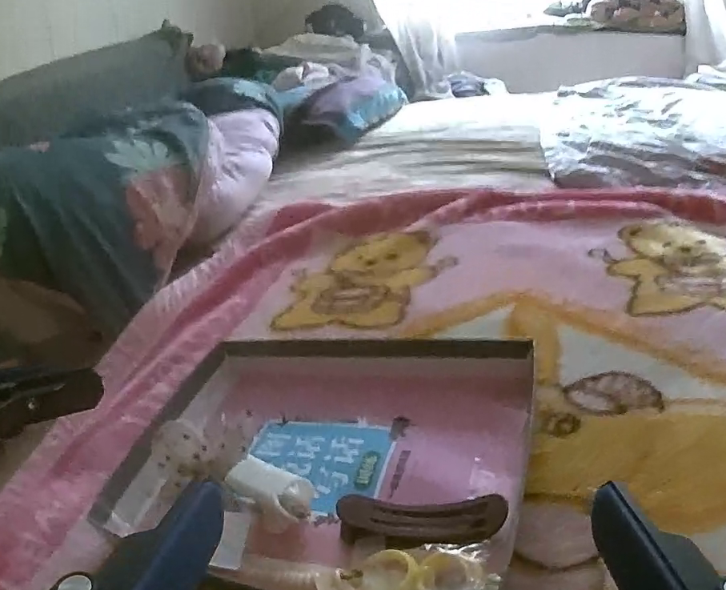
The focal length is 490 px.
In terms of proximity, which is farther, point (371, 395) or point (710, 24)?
point (710, 24)

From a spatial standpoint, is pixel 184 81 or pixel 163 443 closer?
pixel 163 443

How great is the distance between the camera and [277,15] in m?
2.600

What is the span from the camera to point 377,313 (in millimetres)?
521

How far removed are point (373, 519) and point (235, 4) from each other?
302.0cm

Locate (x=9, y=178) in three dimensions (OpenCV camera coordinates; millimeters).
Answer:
(-447, -160, 491)

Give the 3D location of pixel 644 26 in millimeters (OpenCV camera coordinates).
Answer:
(1475, -1537, 2076)

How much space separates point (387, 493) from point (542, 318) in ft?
0.762

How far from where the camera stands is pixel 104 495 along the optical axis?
1.075 feet

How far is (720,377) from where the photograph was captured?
0.312 metres

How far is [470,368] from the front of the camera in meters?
0.385

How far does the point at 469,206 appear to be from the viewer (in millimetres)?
680

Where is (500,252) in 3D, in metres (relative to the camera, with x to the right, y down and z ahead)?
(0.162, -0.052, 0.568)

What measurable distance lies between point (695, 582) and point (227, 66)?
2314mm

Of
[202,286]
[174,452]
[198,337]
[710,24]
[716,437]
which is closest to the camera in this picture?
[716,437]

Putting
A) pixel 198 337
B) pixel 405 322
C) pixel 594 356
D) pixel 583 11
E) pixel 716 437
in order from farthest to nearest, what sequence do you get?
pixel 583 11 → pixel 198 337 → pixel 405 322 → pixel 594 356 → pixel 716 437

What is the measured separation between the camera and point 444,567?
0.768 feet

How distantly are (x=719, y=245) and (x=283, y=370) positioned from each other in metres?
0.514

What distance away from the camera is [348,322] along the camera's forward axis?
51.9cm

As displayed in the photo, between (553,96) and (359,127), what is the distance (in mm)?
641

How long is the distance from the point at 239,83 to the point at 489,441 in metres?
1.097

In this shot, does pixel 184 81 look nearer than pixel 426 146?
No

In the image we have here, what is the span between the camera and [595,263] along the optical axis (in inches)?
19.60
